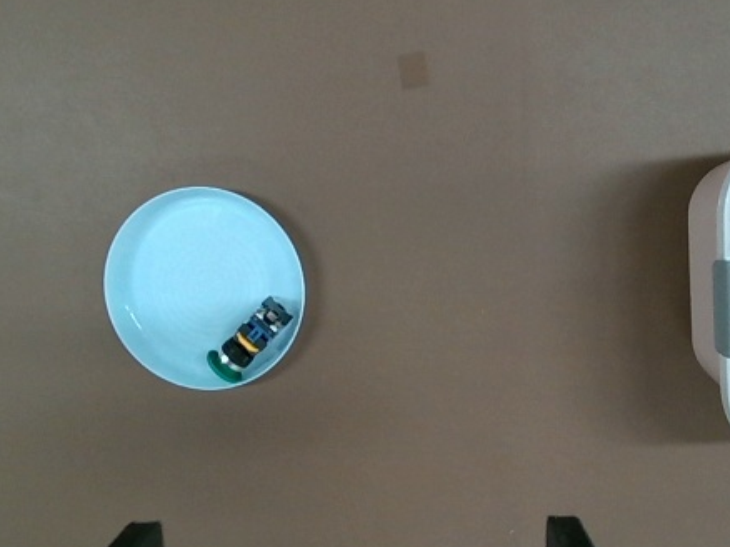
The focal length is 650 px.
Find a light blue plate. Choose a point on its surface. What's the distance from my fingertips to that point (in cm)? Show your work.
Where the fingertips would meet: pixel (359, 530), depth ≈ 16.4 cm
Light blue plate: pixel (200, 254), depth ≈ 59.3 cm
Ahead = object depth - fingertip depth = 59.3 - 16.4 = 42.9 cm
Right of the fingertips ≈ -17.3 cm
Down from the fingertips ≈ -9.1 cm
Total distance = √(ahead² + right² + down²) = √(42.9² + (-17.3)² + (-9.1)²) = 47.1 cm
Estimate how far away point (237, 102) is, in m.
0.57
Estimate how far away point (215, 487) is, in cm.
62.8
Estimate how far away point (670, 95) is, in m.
0.55
